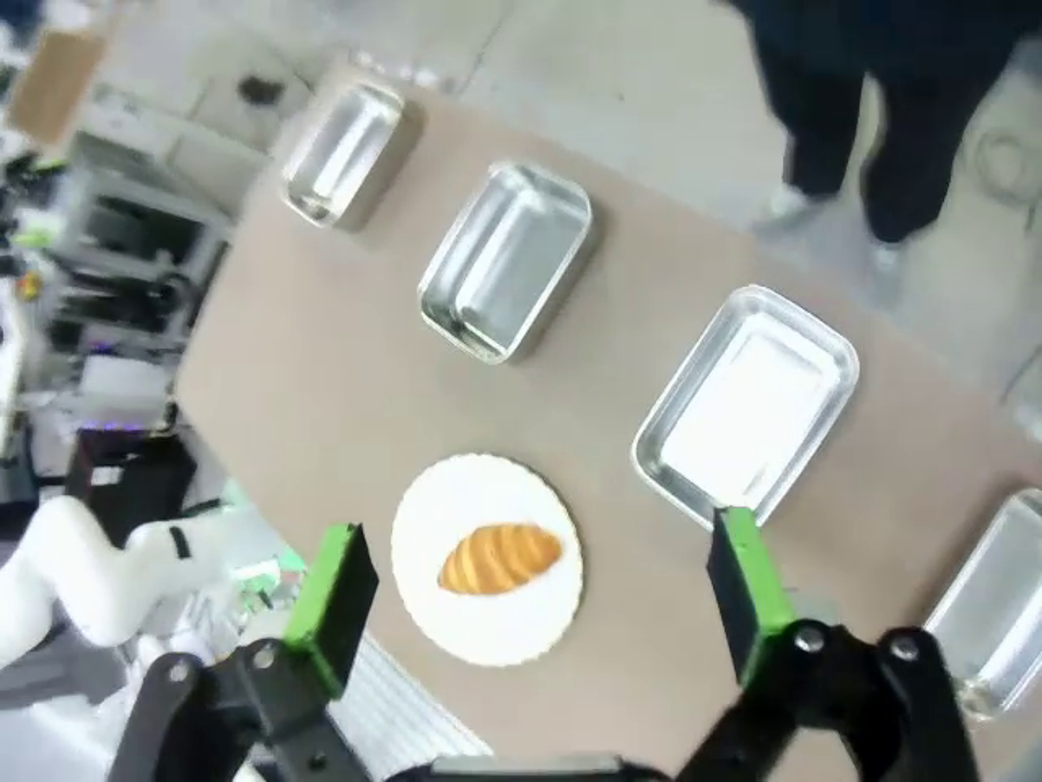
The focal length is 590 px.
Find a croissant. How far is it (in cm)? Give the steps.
Location: (502, 559)
Edge pixels: (501, 522), (501, 593)
Span in the image = 593 − 522 = 71 px
Physical span ≈ 6.4 cm
Distance = focal length × physical span ÷ span in the image = 590 × 6.4 ÷ 71 = 53.2 cm
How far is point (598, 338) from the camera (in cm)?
50.2
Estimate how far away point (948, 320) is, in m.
1.035
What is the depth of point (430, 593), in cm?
55.1
